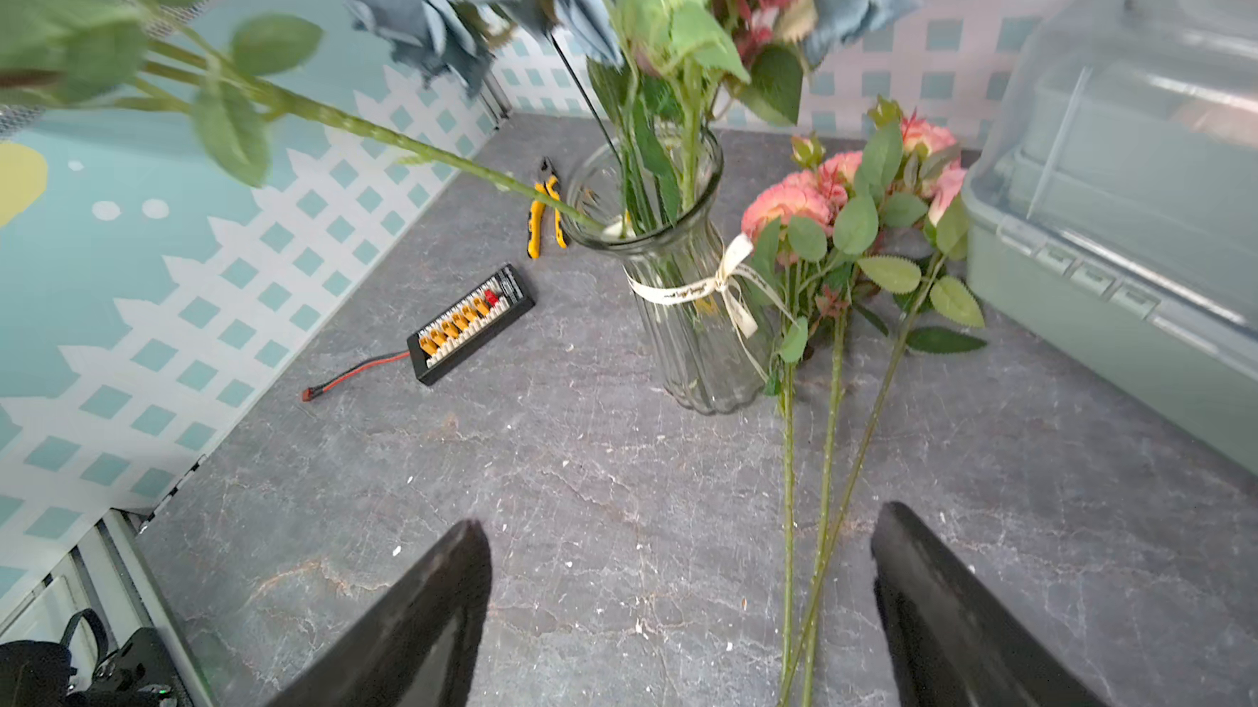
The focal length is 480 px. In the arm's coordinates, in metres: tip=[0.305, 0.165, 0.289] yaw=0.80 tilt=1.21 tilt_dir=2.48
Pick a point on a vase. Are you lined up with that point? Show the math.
Vase: pixel (704, 355)
Spot straight below the gripper: (799, 681)
Error right in the image: about -0.032 m
Error up in the image: about 0.169 m
Image right, in the arm's axes = (cos(yaw), sin(yaw)) = (cos(0.80), sin(0.80)) = (0.697, 0.717)
Image up, in the arm's axes = (-sin(yaw), cos(yaw)) = (-0.717, 0.697)
Move = error right * image right + error up * image up = -0.032 * (0.697, 0.717) + 0.169 * (-0.717, 0.697) = (-0.143, 0.095) m
New position = tip + move = (0.305, 0.165) + (-0.143, 0.095) = (0.162, 0.260) m
Length of the move = sqrt((-0.143)^2 + 0.095^2) = 0.172 m
Lined up (within 0.02 m)? 0.172 >= 0.02, so no
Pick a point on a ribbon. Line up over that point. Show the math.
Ribbon: pixel (732, 269)
Spot straight below the gripper: (799, 681)
Error right in the image: about 0.005 m, after correcting for the viewing angle (in raw pixels, the point is left of the landing spot)
Error up in the image: about 0.169 m
Image right, in the arm's axes = (cos(yaw), sin(yaw)) = (cos(0.80), sin(0.80)) = (0.697, 0.717)
Image up, in the arm's axes = (-sin(yaw), cos(yaw)) = (-0.717, 0.697)
Move = error right * image right + error up * image up = 0.005 * (0.697, 0.717) + 0.169 * (-0.717, 0.697) = (-0.118, 0.121) m
New position = tip + move = (0.305, 0.165) + (-0.118, 0.121) = (0.187, 0.286) m
Length of the move = sqrt((-0.118)^2 + 0.121^2) = 0.169 m
Lined up already (within 0.02 m)? 0.169 >= 0.02, so no
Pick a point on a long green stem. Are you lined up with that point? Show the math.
Long green stem: pixel (907, 322)
Spot straight below the gripper: (799, 681)
Error right in the image: about 0.124 m
Error up in the image: about 0.212 m
Image right, in the arm's axes = (cos(yaw), sin(yaw)) = (cos(0.80), sin(0.80)) = (0.697, 0.717)
Image up, in the arm's axes = (-sin(yaw), cos(yaw)) = (-0.717, 0.697)
Move = error right * image right + error up * image up = 0.124 * (0.697, 0.717) + 0.212 * (-0.717, 0.697) = (-0.066, 0.237) m
New position = tip + move = (0.305, 0.165) + (-0.066, 0.237) = (0.239, 0.402) m
Length of the move = sqrt((-0.066)^2 + 0.237^2) = 0.246 m
Lined up (within 0.02 m)? 0.246 >= 0.02, so no
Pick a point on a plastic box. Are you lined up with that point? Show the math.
Plastic box: pixel (1163, 195)
Spot straight below the gripper: (799, 681)
Error right in the image: about 0.220 m
Error up in the image: about 0.165 m
Image right, in the arm's axes = (cos(yaw), sin(yaw)) = (cos(0.80), sin(0.80)) = (0.697, 0.717)
Image up, in the arm's axes = (-sin(yaw), cos(yaw)) = (-0.717, 0.697)
Move = error right * image right + error up * image up = 0.220 * (0.697, 0.717) + 0.165 * (-0.717, 0.697) = (0.035, 0.273) m
New position = tip + move = (0.305, 0.165) + (0.035, 0.273) = (0.340, 0.438) m
Length of the move = sqrt(0.035^2 + 0.273^2) = 0.275 m
Lined up (within 0.02 m)? 0.275 >= 0.02, so no
